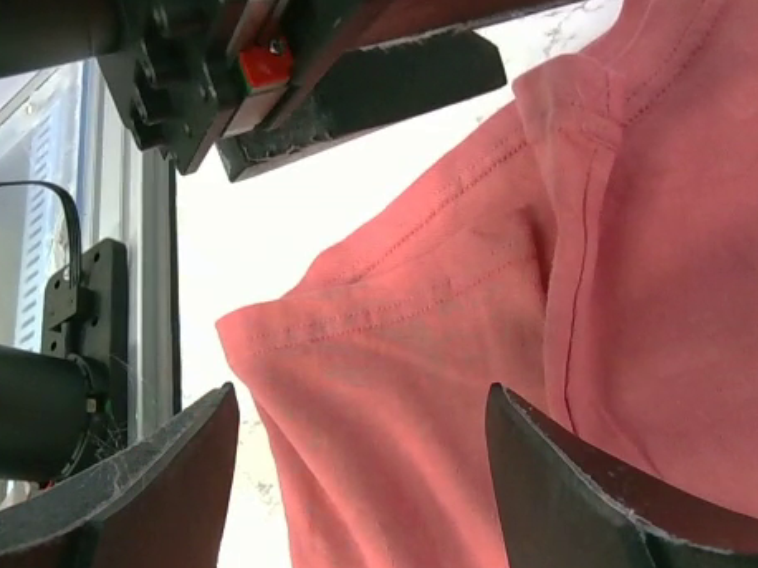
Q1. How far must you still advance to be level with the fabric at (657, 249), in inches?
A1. Around 2.2 in to go.

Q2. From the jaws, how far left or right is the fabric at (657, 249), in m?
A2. For the fabric at (657, 249): 0.086 m right.

